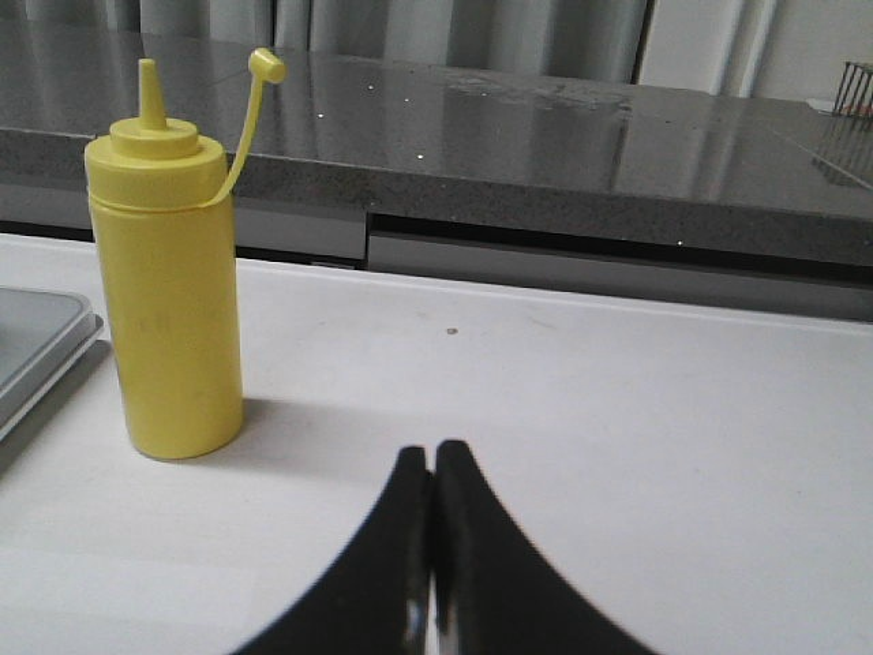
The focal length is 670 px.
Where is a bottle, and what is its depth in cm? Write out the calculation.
Pixel: (168, 314)
Edge pixels: (143, 454), (183, 121)
Size in the image = sqrt((183 - 143)^2 + (454 - 121)^2) = 335 px
True size: about 17.5 cm
Depth = focal length * true size / size in the image = 670 * 17.5 / 335 = 35.0 cm
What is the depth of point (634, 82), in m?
1.081
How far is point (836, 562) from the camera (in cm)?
34.1
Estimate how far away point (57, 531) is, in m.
0.319
